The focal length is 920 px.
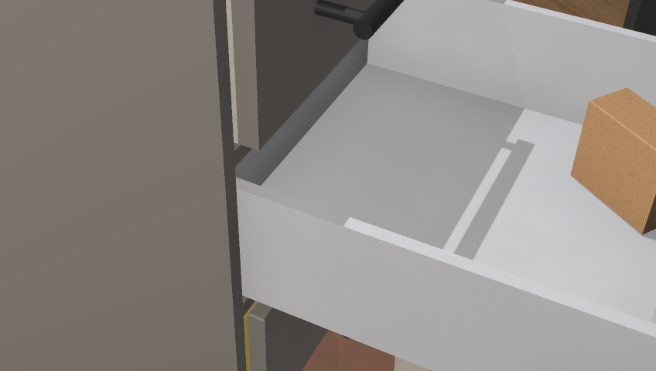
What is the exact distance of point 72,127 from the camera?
0.497 metres

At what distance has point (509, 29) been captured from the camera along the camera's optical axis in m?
0.659

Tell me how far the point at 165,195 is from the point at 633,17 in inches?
67.98

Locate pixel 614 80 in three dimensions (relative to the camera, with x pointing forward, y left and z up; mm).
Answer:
(645, -200, 73)

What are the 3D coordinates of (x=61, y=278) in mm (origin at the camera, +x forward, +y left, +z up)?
(596, 172, -60)

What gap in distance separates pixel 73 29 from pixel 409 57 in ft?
1.060

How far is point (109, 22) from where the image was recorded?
0.437 metres

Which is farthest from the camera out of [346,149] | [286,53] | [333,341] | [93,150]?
[333,341]

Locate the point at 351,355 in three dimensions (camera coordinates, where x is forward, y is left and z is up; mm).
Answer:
(791, -20, -146)

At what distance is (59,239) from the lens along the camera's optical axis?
56.9 cm

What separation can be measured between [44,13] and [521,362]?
0.296 meters

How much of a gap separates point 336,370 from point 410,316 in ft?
1.014

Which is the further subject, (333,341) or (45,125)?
(333,341)

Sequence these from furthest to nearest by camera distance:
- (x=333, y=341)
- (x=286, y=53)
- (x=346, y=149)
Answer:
(x=333, y=341), (x=346, y=149), (x=286, y=53)

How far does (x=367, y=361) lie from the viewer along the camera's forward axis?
781mm

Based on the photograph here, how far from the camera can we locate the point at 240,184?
495 mm

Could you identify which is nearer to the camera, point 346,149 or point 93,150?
point 93,150

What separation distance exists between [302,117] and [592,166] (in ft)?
0.653

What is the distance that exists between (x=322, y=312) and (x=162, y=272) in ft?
0.319

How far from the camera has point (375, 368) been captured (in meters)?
0.774

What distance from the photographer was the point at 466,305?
0.464 meters

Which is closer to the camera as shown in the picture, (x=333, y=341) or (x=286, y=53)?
(x=286, y=53)

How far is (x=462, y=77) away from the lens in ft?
2.303
